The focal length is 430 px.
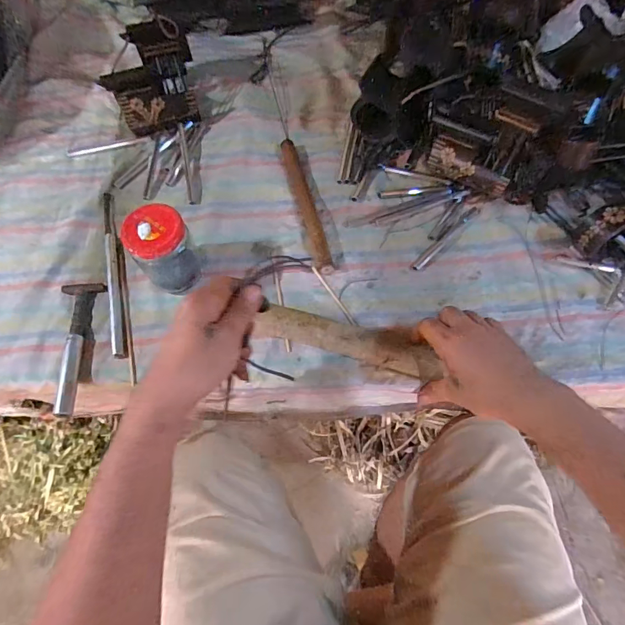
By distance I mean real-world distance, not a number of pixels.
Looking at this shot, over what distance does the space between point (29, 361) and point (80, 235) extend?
0.568 feet

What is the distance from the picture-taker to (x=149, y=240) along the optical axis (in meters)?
0.451

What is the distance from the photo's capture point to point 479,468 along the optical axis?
0.491 meters

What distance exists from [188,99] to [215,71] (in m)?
0.100

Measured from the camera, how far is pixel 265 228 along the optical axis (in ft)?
1.836

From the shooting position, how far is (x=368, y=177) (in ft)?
1.904

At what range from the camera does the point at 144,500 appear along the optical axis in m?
0.305

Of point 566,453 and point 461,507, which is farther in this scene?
point 461,507

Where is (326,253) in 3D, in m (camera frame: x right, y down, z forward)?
(0.017, -0.073, 0.532)

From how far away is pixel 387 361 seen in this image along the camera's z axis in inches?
18.82

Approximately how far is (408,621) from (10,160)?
77.2 centimetres

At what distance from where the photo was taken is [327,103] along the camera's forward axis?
0.642 metres

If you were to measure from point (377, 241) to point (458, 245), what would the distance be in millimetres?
99

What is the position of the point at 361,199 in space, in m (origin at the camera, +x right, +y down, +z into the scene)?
(0.064, -0.149, 0.570)

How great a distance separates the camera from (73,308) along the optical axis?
51.2 centimetres

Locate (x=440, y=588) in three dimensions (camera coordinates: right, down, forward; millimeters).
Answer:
(129, 277, 435)

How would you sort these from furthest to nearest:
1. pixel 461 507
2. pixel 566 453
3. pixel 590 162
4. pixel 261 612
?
pixel 590 162, pixel 461 507, pixel 261 612, pixel 566 453

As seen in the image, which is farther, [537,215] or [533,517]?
[537,215]

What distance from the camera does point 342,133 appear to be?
0.609 metres

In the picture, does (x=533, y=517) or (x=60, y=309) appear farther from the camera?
(x=60, y=309)

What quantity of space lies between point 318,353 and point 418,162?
0.302 metres

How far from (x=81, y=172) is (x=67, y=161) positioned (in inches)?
1.16

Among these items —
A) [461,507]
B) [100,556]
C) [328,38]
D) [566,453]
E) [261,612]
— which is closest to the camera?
[100,556]
